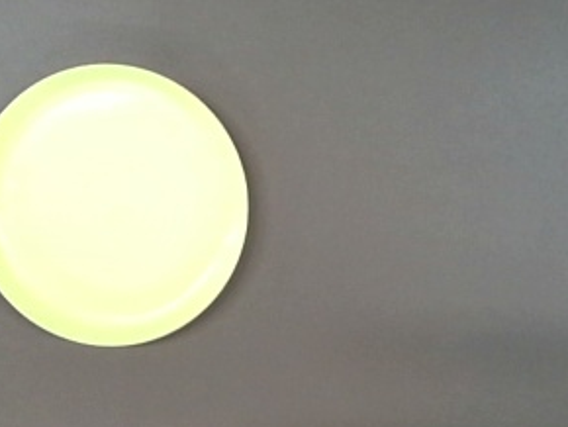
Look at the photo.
Q: To pick up the yellow plate, how wide is it across? In millimeters, please. Roughly is fine.
A: About 186 millimeters.
